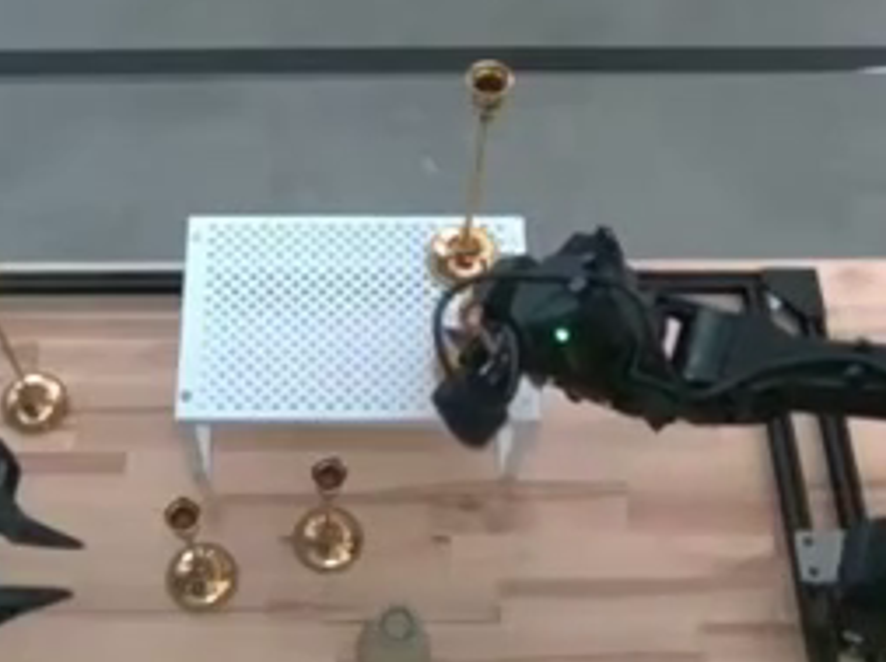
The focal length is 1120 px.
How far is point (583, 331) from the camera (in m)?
0.754
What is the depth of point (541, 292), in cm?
76.9
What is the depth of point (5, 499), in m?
0.877
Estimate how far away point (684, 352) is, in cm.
76.1
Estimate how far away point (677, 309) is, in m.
0.791
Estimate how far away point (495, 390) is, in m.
0.877
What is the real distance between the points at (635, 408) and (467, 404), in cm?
12.8
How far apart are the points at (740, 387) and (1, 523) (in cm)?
54.8
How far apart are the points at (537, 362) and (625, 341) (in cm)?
9.8
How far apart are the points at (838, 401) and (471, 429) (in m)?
0.269
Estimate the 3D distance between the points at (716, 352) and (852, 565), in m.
0.290
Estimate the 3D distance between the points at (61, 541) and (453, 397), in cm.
32.4
